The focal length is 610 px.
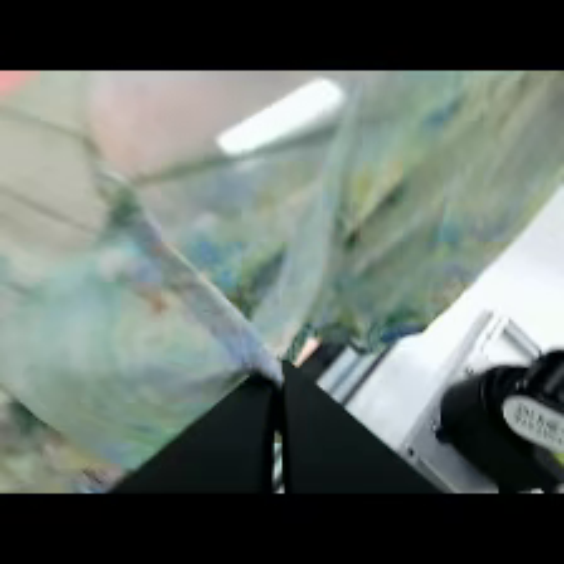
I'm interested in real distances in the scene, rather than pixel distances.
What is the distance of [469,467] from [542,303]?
29.4cm

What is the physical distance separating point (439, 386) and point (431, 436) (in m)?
0.07

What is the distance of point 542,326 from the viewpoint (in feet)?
2.71

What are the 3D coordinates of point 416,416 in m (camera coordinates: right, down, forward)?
(0.173, 0.142, 0.685)

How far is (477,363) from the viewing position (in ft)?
2.46

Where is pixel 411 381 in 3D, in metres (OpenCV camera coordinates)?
(0.173, 0.105, 0.705)

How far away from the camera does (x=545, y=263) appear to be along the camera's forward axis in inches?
34.87

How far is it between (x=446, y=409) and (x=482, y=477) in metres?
0.08

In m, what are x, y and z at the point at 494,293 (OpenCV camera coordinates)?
(0.313, 0.002, 0.818)

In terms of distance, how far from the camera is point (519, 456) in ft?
1.98

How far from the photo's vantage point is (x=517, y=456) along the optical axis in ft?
1.99

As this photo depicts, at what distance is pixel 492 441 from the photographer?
0.62m

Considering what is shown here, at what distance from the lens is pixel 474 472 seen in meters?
0.68

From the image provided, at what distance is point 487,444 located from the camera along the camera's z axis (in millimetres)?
632

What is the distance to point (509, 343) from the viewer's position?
787mm
